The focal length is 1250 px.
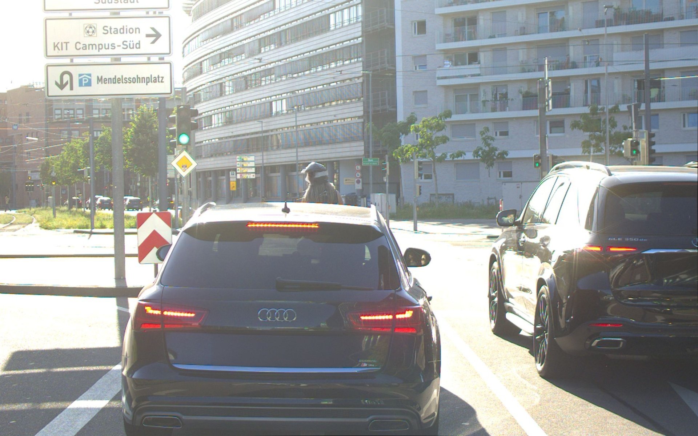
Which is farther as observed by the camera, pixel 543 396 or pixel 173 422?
pixel 543 396

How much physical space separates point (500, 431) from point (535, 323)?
3797mm

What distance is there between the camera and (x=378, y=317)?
659 centimetres

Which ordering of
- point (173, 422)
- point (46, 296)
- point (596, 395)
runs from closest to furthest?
1. point (173, 422)
2. point (596, 395)
3. point (46, 296)

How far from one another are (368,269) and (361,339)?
44 cm

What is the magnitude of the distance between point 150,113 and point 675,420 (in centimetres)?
6558

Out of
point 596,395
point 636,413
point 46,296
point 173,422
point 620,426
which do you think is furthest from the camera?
point 46,296

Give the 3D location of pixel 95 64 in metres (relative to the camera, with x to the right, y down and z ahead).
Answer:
(-3.89, -2.29, 19.28)

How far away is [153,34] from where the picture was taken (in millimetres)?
19271

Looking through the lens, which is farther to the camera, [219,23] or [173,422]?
[219,23]

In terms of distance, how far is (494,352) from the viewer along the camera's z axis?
11.8m

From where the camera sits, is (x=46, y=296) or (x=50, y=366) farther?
(x=46, y=296)

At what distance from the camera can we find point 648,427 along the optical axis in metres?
8.34

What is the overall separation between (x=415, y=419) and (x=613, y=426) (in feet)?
7.50

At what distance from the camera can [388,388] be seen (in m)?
6.50

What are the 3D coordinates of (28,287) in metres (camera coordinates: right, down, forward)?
(-4.94, 1.14, 19.33)

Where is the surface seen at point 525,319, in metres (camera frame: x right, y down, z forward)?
(1.74, 1.02, 12.11)

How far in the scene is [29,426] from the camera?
8.19 metres

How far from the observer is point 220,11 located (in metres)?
19.4

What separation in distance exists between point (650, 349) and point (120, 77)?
12035mm

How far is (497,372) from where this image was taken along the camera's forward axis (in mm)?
10557

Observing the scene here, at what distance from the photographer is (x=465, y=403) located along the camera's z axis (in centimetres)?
924

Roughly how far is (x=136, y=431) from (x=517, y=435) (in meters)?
2.43
